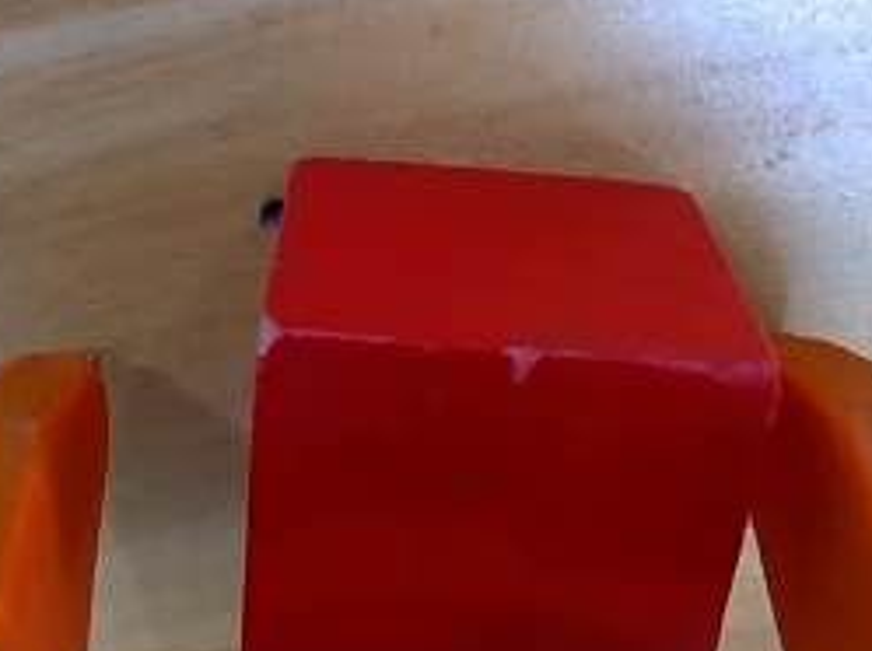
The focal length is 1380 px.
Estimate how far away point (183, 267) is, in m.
0.145
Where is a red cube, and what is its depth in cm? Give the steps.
Pixel: (516, 376)
Endpoints: (252, 440), (755, 479)
Size in the image = √((755 - 252)² + (479 - 440)²) = 505 px
True size ≈ 4.0 cm
Distance from the camera = focal length · true size / size in the image = 1380 · 4.0 / 505 = 10.9 cm
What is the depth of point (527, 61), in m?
0.135
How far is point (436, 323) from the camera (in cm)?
10.9
